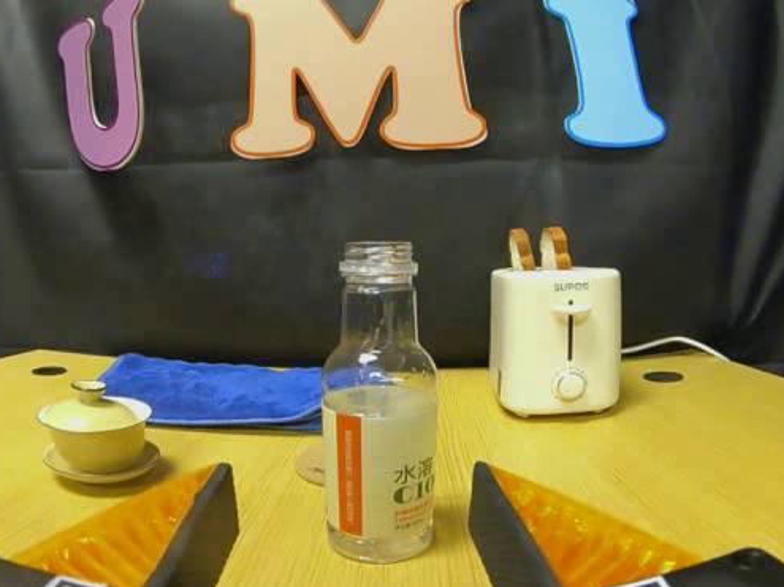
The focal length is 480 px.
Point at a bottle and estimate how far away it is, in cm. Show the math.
Position in the image: (377, 369)
Edge pixels: (323, 402), (436, 402)
Apparent size = 436 − 323 = 113 px
True size ≈ 5.7 cm
Distance = focal length × true size / apparent size = 480 × 5.7 / 113 = 24.2 cm
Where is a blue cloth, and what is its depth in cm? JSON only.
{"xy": [194, 393], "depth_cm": 48.5}
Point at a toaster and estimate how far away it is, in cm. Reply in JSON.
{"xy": [553, 337], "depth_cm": 43.9}
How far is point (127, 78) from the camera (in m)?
0.617
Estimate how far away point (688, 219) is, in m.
0.607
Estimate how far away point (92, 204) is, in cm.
65.6
